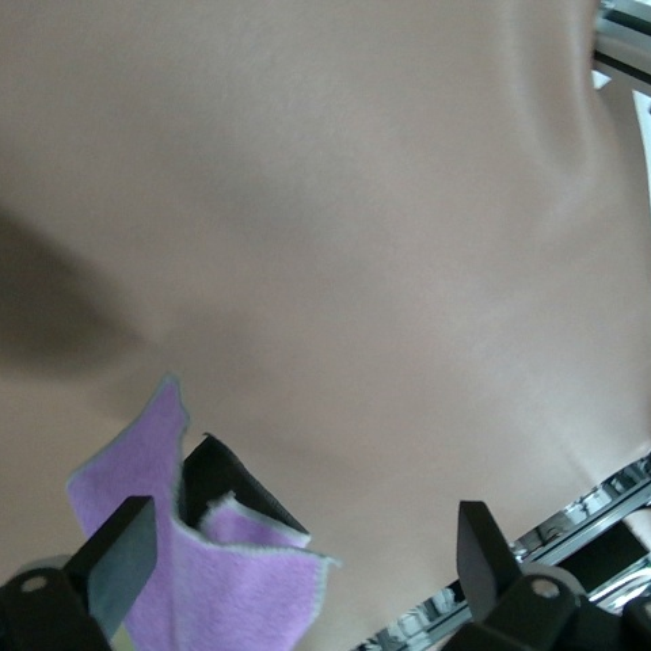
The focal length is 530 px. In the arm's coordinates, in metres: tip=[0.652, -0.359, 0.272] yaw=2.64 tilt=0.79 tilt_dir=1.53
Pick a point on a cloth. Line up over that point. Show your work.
Cloth: pixel (235, 583)
Where the gripper would land: (152, 165)
Offset right in the picture ≈ -0.028 m (as if seen from straight overhead; perspective puts the point's pixel right of the landing spot)
Offset up in the picture ≈ -0.075 m
Picture right, in the arm's axes = (cos(yaw), sin(yaw)) = (cos(2.64), sin(2.64)) = (-0.877, 0.481)
Picture up, in the arm's axes = (-sin(yaw), cos(yaw)) = (-0.481, -0.877)
Move = offset right × picture right + offset up × picture up = -0.028 × (-0.877, 0.481) + (-0.075) × (-0.481, -0.877) = (0.061, 0.052) m
Target = tip + move = (0.652, -0.359) + (0.061, 0.052) = (0.713, -0.307) m
Length of the move = √(0.061² + 0.052²) = 0.080 m
Lined up already (within 0.02 m)? 0.080 ≥ 0.02, so no
